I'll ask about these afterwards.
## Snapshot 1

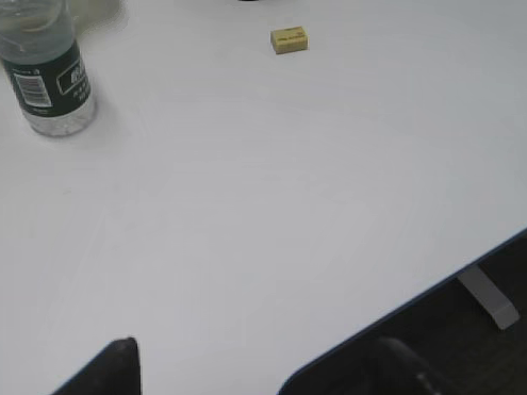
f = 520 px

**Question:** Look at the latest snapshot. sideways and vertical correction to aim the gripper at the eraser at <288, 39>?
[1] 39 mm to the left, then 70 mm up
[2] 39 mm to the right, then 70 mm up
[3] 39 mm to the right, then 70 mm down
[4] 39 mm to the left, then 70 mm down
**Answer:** [2] 39 mm to the right, then 70 mm up

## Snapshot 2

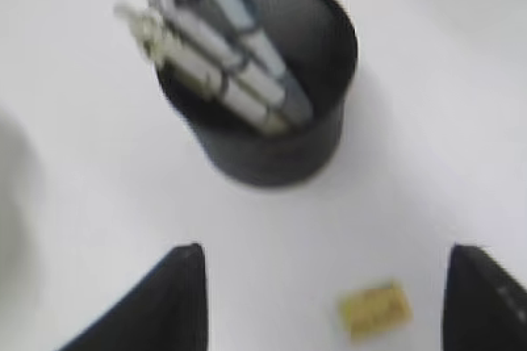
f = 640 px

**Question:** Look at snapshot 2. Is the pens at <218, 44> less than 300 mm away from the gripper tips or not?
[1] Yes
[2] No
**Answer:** [1] Yes

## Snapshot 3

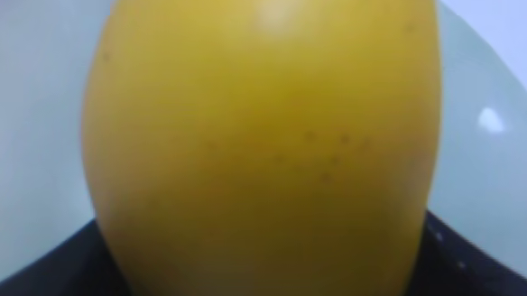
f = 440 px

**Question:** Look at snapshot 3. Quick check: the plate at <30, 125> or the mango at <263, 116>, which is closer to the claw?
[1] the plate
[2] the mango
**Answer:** [2] the mango

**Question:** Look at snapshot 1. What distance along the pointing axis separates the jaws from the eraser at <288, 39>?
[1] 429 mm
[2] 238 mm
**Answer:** [1] 429 mm

